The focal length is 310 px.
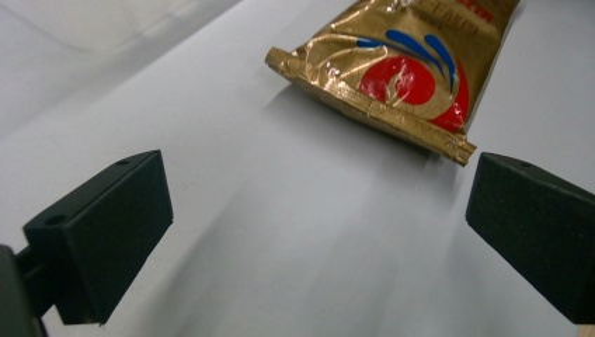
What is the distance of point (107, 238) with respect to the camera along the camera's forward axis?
0.065 metres

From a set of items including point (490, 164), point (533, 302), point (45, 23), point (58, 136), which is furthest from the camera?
point (45, 23)

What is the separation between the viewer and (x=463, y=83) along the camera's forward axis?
0.140 metres

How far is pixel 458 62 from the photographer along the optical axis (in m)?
0.144

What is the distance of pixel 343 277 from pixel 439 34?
12.4 cm

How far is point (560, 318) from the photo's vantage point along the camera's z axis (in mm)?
108

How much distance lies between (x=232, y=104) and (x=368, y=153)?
7.1cm

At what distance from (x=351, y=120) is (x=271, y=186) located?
2.12 inches

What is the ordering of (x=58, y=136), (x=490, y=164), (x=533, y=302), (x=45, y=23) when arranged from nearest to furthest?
(x=490, y=164)
(x=533, y=302)
(x=58, y=136)
(x=45, y=23)

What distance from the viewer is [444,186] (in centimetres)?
13.4

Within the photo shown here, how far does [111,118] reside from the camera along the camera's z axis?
0.474 feet

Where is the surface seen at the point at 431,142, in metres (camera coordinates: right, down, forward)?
(0.055, -0.011, 0.126)

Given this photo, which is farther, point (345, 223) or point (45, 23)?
point (45, 23)

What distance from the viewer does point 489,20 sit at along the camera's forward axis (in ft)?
0.524

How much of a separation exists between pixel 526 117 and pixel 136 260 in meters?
0.187

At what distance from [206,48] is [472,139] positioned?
150 mm

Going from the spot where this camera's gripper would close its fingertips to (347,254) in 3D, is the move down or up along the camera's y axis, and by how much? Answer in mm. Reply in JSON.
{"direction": "down", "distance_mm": 31}

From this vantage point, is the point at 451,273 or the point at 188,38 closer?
the point at 451,273

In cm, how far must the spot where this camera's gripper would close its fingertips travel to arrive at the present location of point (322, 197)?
1.9

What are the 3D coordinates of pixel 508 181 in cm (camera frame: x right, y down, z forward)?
(5.3, 0.3, 7.6)

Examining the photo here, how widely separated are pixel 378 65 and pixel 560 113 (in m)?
0.107

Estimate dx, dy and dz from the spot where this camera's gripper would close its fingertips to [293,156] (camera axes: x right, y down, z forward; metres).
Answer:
(-0.012, -0.007, 0.026)

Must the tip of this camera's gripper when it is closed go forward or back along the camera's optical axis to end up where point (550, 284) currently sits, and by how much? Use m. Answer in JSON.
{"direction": "back", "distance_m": 0.045}

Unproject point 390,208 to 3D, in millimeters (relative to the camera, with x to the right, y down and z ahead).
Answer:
(39, 16, 127)

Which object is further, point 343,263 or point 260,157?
point 260,157

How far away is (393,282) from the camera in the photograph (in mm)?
110

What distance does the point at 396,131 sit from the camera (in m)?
0.130
